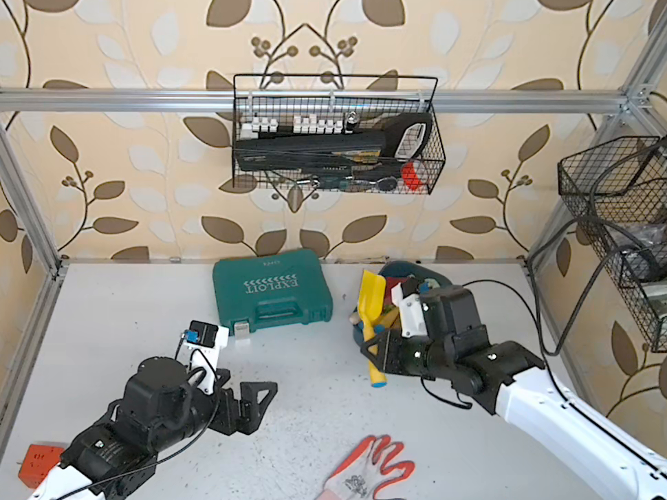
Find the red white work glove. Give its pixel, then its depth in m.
(348, 494), 0.866 m
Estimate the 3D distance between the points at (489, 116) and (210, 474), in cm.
85.2
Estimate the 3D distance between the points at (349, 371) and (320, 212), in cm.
36.9
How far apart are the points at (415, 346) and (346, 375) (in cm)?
33.7
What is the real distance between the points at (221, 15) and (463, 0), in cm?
39.4
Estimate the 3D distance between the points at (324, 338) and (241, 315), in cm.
18.7
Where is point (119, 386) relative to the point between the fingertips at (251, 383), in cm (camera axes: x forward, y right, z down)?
-19.6, -14.0, -2.5
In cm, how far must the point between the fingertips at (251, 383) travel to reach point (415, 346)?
24.3
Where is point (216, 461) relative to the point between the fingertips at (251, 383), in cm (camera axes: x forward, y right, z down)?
16.7, -6.7, 16.5
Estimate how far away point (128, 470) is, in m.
0.534
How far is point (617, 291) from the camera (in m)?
0.770
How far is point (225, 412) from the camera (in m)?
0.650
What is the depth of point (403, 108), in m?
0.925
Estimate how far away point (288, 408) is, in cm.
98.2
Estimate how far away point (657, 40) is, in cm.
84.4
